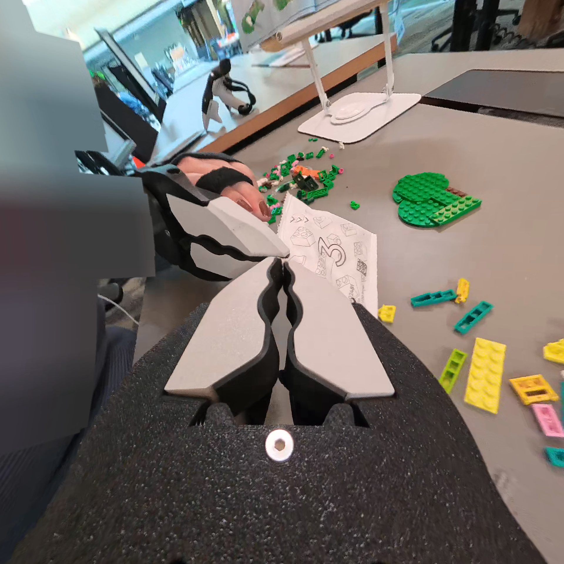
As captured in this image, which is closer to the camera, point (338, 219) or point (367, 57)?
point (338, 219)

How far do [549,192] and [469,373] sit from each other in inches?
8.03

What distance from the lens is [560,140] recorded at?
258 millimetres

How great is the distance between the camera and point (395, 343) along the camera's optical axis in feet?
0.255

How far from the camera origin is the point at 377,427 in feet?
0.183

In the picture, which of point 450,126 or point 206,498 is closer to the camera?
point 206,498

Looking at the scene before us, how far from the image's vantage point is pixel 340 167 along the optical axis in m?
0.396

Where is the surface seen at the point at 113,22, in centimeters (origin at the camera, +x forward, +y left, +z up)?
(412.4, 294.1, 452.9)

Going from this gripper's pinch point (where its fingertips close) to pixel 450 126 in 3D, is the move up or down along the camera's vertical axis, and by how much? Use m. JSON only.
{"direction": "up", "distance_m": 0.220}

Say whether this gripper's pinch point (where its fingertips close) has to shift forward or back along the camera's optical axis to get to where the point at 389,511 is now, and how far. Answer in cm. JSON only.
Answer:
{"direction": "back", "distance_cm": 10.2}

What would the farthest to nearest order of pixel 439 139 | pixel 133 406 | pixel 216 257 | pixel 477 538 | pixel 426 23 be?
pixel 426 23
pixel 439 139
pixel 216 257
pixel 133 406
pixel 477 538

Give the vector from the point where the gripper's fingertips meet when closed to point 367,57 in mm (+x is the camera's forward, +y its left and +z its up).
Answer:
(457, -216, 560)

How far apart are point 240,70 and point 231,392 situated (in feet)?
6.006

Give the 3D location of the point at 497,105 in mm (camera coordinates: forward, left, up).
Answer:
(337, -306, 251)

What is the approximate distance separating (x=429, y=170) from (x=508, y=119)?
0.409ft

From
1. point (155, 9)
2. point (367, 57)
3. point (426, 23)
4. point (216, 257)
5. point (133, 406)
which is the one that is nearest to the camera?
point (133, 406)

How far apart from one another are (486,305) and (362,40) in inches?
34.36

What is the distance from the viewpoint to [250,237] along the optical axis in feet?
0.461

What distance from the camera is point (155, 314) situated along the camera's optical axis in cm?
34.6

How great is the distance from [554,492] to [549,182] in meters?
0.263

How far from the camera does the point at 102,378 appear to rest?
0.907 ft

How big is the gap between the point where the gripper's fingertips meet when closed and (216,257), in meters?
0.055

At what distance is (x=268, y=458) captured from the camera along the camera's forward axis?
0.048m

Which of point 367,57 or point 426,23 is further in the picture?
point 426,23

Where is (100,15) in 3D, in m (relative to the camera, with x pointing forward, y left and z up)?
(4.037, 3.089, 4.553)

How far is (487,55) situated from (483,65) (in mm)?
44

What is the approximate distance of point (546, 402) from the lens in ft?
0.469
